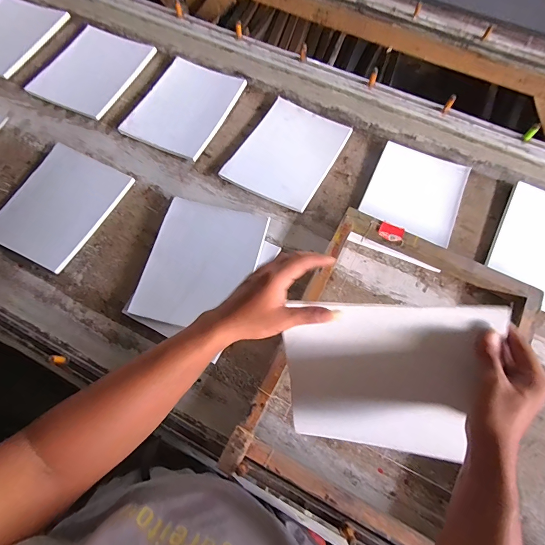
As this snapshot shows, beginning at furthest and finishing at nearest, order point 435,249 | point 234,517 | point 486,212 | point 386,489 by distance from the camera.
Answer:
point 486,212, point 435,249, point 386,489, point 234,517

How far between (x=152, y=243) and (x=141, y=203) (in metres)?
0.116

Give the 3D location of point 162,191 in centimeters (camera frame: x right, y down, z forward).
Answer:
(-25.3, -18.6, 77.1)

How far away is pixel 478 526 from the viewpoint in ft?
1.085

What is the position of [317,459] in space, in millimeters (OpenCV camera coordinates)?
(78, 327, 588)

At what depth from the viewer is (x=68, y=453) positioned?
34.0cm

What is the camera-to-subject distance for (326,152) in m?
0.778

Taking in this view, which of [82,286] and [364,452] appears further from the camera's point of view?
[82,286]

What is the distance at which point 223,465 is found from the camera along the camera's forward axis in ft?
1.732

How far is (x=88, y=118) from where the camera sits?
824 mm

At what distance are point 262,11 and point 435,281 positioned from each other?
136.9 cm

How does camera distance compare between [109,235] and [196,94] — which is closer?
[109,235]

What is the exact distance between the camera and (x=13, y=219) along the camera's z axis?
715mm

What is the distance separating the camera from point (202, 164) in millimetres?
795

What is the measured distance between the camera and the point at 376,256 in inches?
28.25

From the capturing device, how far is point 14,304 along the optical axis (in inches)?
26.32

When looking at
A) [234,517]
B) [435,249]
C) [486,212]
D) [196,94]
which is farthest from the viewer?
[196,94]

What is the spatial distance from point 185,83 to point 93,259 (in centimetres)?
49.4

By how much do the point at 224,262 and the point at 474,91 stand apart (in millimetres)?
1666

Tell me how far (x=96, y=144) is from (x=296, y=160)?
0.483 meters

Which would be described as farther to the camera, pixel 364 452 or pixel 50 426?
pixel 364 452

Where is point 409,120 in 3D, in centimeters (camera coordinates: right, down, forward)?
(33.4, -37.1, 82.2)

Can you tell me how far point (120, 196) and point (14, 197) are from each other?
22.5cm
